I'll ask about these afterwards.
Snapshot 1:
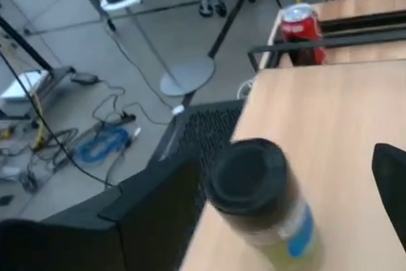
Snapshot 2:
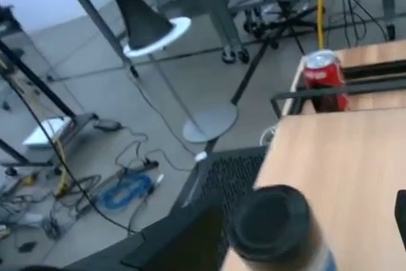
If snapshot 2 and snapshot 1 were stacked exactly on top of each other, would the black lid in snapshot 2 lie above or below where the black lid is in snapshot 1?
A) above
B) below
B
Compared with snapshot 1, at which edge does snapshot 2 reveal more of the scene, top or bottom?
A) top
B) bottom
A
